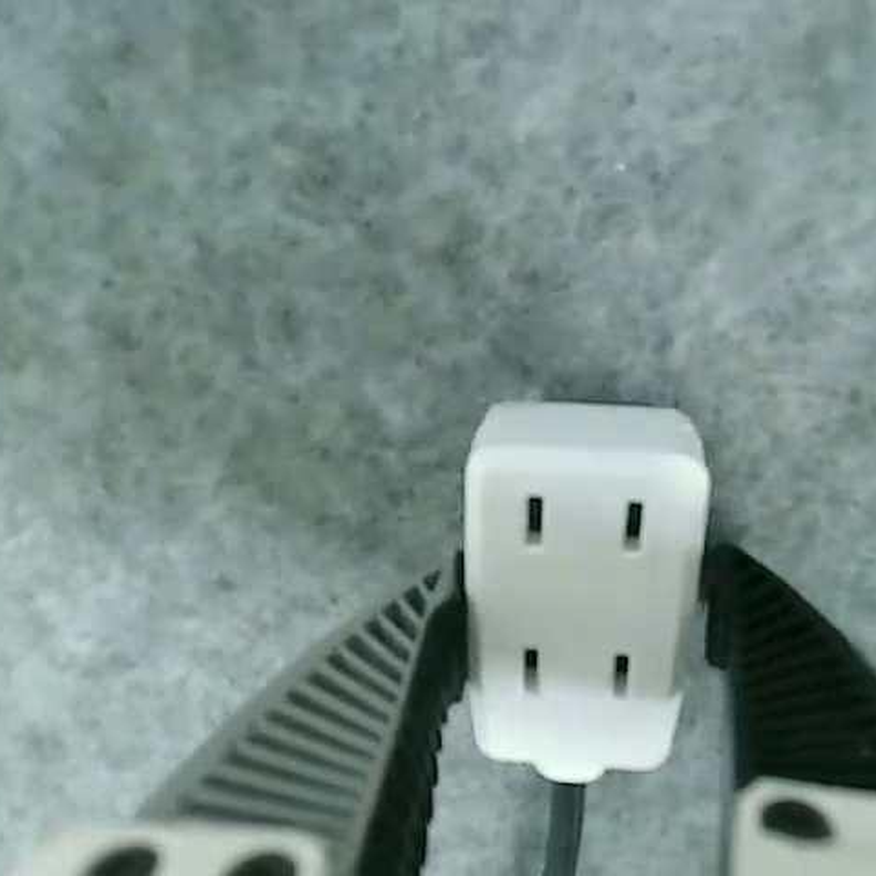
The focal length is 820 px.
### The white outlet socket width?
~1.2 inches.

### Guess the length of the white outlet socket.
~2.2 inches.

